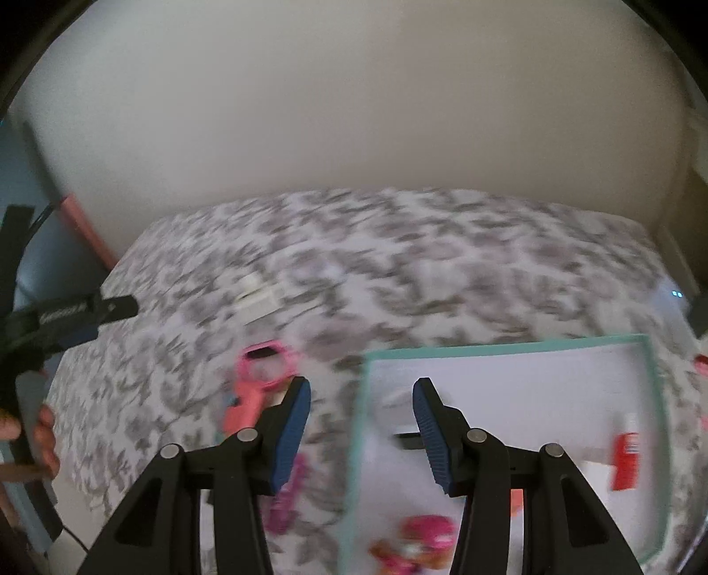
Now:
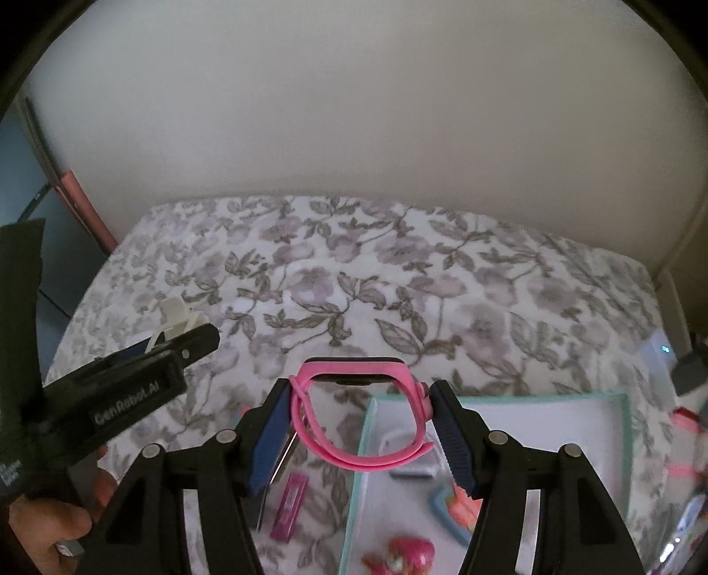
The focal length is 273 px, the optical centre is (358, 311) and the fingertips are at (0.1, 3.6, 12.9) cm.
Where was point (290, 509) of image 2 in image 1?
[286, 494]
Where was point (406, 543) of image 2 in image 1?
[419, 523]
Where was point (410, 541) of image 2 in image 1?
[423, 520]
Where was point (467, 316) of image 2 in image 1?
[464, 275]
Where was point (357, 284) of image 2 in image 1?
[351, 258]
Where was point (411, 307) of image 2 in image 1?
[406, 272]
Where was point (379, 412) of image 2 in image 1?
[378, 376]
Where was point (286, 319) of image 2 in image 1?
[280, 297]
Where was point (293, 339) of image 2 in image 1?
[287, 315]
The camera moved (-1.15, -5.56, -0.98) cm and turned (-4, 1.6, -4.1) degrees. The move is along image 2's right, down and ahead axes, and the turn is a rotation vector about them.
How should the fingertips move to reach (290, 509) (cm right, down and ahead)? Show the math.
In image 1: (286, 494)
Lens distortion: too large to triangulate
Estimated depth ≈ 20.2 cm
Right of the camera ≈ -6.4 cm
Down from the camera ≈ 18.7 cm
Offset = (right, down, depth) - fingertips = (-6.4, 18.7, 20.2) - (0.1, 3.6, 12.9) = (-6.5, 15.1, 7.3) cm
Between the fingers? no
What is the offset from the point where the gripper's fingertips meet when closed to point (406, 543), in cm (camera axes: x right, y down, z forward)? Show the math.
In image 1: (419, 523)
Lens distortion: too large to triangulate
Estimated depth ≈ 16.0 cm
Right of the camera ≈ 3.9 cm
Down from the camera ≈ 19.0 cm
Offset = (right, down, depth) - fingertips = (3.9, 19.0, 16.0) - (0.1, 3.6, 12.9) = (3.8, 15.4, 3.1) cm
Between the fingers? no
